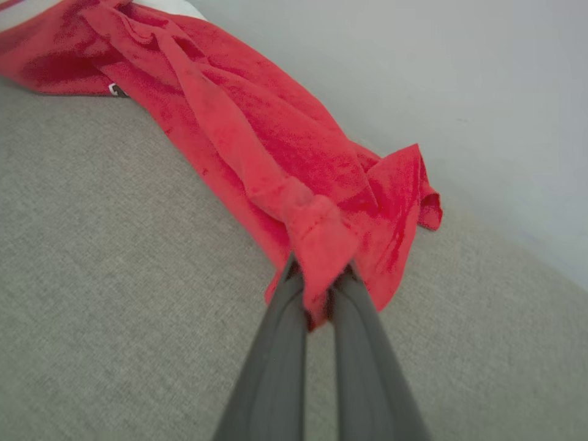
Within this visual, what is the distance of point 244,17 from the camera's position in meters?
0.438

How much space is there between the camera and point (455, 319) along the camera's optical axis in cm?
20.2

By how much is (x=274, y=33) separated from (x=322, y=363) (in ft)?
1.431

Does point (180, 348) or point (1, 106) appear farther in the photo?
point (1, 106)

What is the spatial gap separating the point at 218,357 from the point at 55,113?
0.206m

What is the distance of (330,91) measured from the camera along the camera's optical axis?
17.07 inches

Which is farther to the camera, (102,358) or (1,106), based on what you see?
(1,106)

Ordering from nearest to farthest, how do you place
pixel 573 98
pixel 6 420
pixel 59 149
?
pixel 6 420, pixel 59 149, pixel 573 98

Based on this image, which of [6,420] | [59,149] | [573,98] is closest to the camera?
[6,420]

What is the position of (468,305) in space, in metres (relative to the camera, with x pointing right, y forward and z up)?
(0.128, 0.211, -0.062)

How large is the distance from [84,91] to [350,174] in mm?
211

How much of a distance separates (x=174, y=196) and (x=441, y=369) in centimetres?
20.4

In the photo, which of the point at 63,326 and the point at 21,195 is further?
the point at 21,195

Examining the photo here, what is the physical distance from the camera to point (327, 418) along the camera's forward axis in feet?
0.518

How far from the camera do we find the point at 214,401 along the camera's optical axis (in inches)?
6.00

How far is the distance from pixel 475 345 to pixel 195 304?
0.184m

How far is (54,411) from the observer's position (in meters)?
0.140

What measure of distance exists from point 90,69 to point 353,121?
325 millimetres

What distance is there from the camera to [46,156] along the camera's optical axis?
20.2cm

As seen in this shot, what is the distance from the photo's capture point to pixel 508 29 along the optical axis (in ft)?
0.896

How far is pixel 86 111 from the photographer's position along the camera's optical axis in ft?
0.743

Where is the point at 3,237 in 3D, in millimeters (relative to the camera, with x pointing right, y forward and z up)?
(-161, 172, -9)

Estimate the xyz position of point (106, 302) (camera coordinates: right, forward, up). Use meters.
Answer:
(-0.099, 0.166, -0.043)
